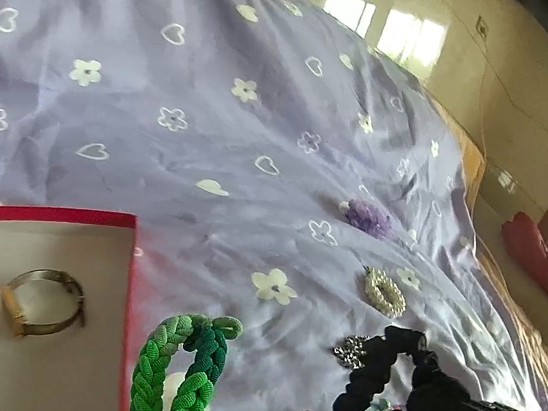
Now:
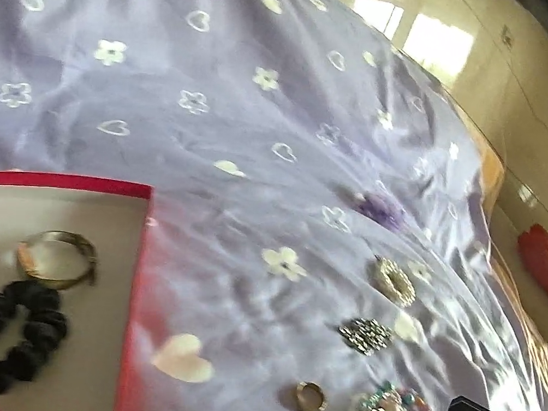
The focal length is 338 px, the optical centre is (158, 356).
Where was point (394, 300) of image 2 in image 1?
[385, 312]
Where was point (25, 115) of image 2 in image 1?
[2, 143]
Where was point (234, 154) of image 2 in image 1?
[217, 171]
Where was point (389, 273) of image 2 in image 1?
[379, 284]
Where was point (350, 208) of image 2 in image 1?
[336, 219]
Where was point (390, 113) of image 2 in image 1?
[370, 116]
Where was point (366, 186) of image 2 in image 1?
[350, 193]
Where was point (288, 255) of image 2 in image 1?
[277, 277]
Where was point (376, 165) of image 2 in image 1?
[359, 170]
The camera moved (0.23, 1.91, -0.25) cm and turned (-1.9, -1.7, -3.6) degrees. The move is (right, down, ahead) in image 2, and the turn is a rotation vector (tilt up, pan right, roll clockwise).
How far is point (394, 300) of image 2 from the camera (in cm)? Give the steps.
Same point in image 1: (385, 312)
Lens distortion: too large to triangulate
Depth ≈ 28.8 cm
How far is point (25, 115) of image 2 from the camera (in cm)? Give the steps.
Same point in image 1: (2, 143)
Lens distortion: too large to triangulate
Depth ≈ 31.4 cm
